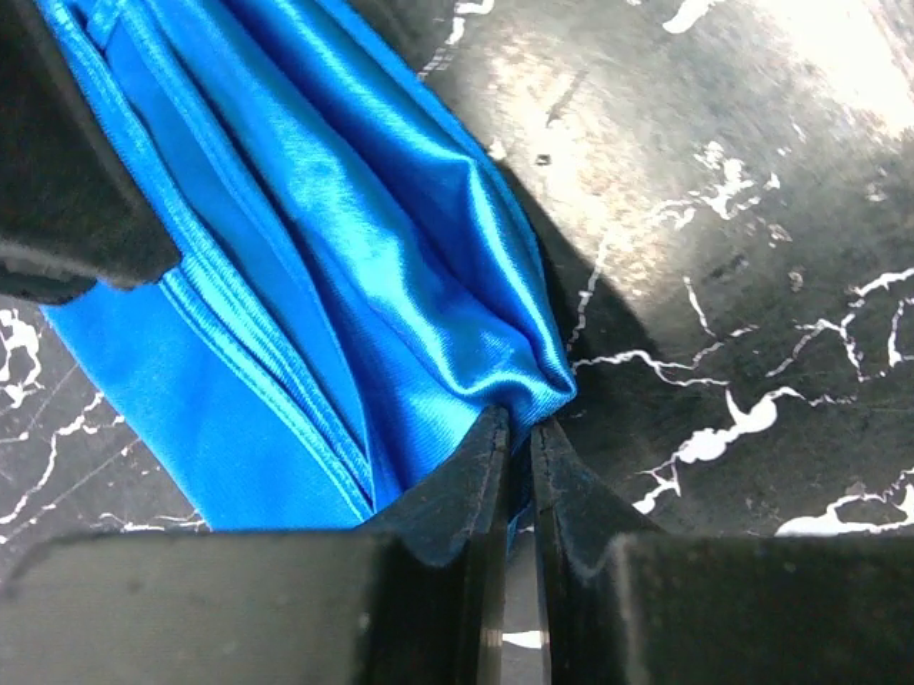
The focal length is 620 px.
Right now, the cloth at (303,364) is eighty-one millimetres from the gripper tips.
